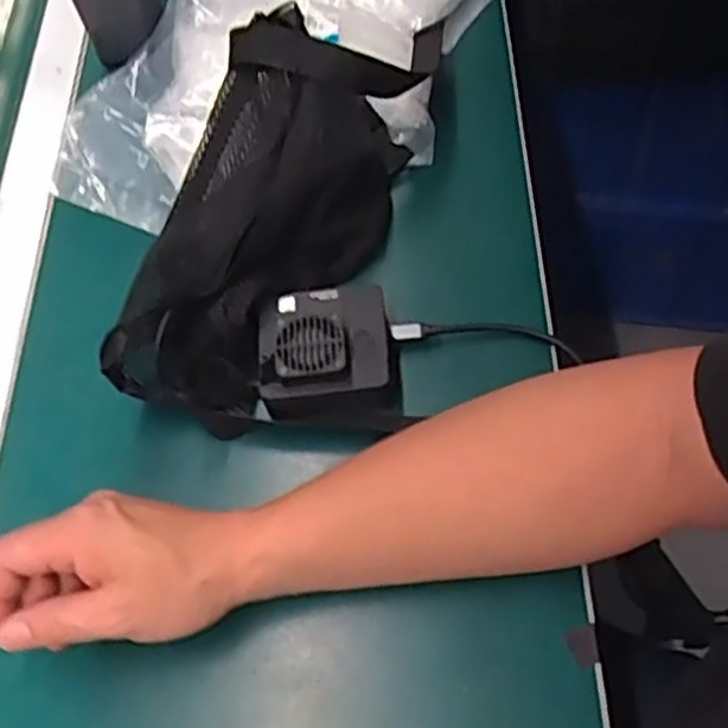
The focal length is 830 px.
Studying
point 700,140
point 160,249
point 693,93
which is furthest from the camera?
point 700,140

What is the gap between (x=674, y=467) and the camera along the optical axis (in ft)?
1.266

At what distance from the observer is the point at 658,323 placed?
4.143 feet

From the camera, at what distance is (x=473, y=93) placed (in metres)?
0.568

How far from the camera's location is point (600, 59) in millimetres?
761

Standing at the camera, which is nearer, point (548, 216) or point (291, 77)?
point (291, 77)

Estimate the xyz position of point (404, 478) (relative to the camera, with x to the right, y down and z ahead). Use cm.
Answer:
(2.0, 5.6, 40.2)

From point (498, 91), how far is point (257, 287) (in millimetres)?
217

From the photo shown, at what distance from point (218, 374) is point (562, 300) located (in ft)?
2.657

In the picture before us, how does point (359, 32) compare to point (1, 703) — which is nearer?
point (1, 703)

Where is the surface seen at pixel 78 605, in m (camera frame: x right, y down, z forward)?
(-0.136, 0.115, 0.397)

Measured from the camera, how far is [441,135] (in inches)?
22.91

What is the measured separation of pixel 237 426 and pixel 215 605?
11.2cm

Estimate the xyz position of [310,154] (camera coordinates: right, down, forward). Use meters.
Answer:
(-0.033, -0.128, 0.507)

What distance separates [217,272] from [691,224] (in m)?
0.801

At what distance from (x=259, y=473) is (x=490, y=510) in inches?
6.12

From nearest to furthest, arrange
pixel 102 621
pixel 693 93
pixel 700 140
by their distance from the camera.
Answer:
pixel 102 621 → pixel 693 93 → pixel 700 140

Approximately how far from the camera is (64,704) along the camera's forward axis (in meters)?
0.421

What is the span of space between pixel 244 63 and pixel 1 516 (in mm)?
311

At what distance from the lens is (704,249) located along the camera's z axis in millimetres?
1123

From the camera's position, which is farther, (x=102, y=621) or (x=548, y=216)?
(x=548, y=216)

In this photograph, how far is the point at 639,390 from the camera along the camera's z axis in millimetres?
384

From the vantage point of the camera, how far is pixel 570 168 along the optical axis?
964mm
